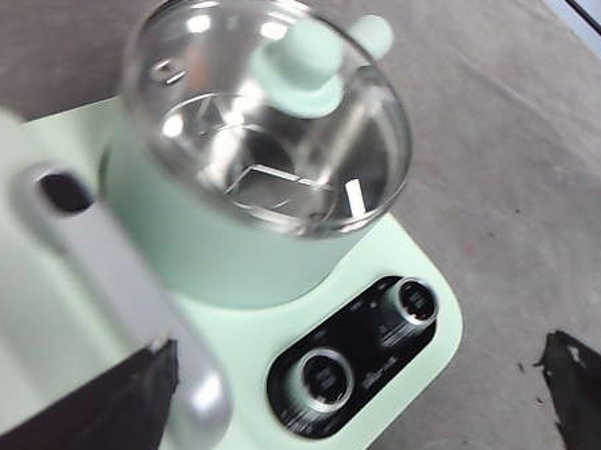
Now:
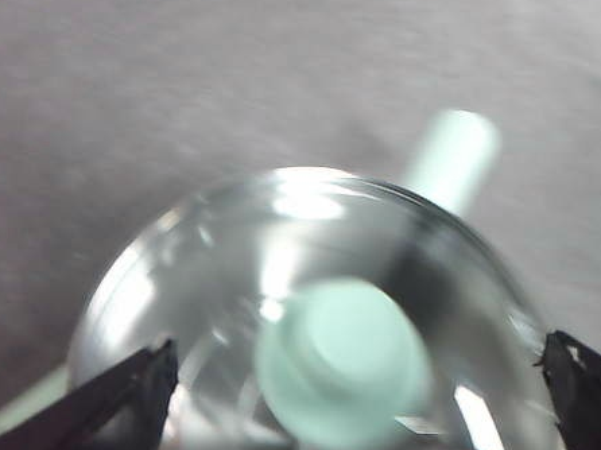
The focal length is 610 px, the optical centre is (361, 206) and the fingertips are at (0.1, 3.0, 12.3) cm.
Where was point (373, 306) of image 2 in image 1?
[332, 42]
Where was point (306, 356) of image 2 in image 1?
[290, 53]
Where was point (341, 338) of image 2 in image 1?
[314, 47]
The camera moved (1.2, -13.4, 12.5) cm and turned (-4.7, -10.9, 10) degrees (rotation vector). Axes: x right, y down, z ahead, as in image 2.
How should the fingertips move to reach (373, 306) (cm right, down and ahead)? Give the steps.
In image 1: (332, 42)
Lens distortion: small
Corrected for the turn = (332, 42) rotated by (4.7, 10.9, -10) degrees = (415, -16)
Parallax in y = -16 - 306 = -322 px
Pixels from centre = -16 - 206 = -222 px
Depth = (focal length · move down - pixels from centre · move ahead) / parallax = (610 · (-13.4) - (-222) · 12.5) / (-322) = (-8174 - (-2775)) / (-322) = -5399 / (-322) = 16.8 cm
Right of the camera = (x - centre x) · depth / focal length = (373 - 361) · 16.8 / 610 = 0.3 cm
Down from the camera = (y - centre y) · depth / focal length = (306 - 206) · 16.8 / 610 = 2.8 cm
Offset = (right, down, depth) - fingertips = (0.3, 2.8, 16.8) - (0.1, 3.0, 12.3) = (0.2, -0.2, 4.5) cm
Between the fingers? no
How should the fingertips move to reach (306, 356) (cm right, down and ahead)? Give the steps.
In image 1: (290, 53)
Lens distortion: small
Corrected for the turn = (290, 53) rotated by (4.7, 10.9, -10) degrees = (375, 5)
Parallax in y = 5 - 356 = -351 px
Pixels from centre = 5 - 206 = -201 px
Depth = (focal length · move down - pixels from centre · move ahead) / parallax = (610 · (-13.4) - (-201) · 12.5) / (-351) = (-8174 - (-2512.5)) / (-351) = -5661.5 / (-351) = 16.1 cm
Right of the camera = (x - centre x) · depth / focal length = (306 - 361) · 16.1 / 610 = -1.5 cm
Down from the camera = (y - centre y) · depth / focal length = (356 - 206) · 16.1 / 610 = 4.0 cm
Offset = (right, down, depth) - fingertips = (-1.5, 4.0, 16.1) - (0.1, 3.0, 12.3) = (-1.6, 1.0, 3.8) cm
Between the fingers? no
